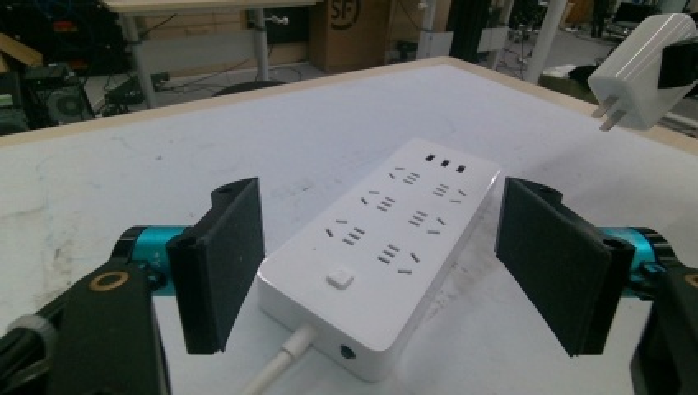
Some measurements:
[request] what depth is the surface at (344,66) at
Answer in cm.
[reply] 273 centimetres
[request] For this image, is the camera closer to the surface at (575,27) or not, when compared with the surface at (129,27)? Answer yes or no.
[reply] No
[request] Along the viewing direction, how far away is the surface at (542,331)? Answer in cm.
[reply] 21 centimetres
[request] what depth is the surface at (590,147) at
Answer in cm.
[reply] 42 centimetres
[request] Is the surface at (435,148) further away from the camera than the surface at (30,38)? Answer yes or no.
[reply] No
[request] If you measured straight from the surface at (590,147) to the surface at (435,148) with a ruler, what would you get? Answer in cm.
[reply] 23 centimetres
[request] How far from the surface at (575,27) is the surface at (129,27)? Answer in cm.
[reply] 413 centimetres
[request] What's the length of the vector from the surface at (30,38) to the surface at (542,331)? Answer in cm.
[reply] 290 centimetres
